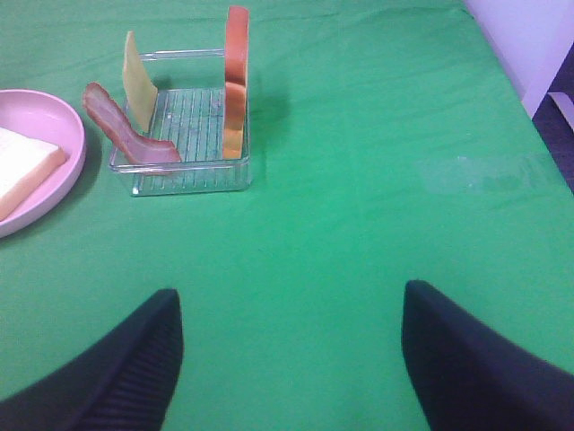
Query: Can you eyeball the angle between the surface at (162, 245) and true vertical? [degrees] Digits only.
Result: 90
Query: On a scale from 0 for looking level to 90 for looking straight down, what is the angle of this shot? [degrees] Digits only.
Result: 53
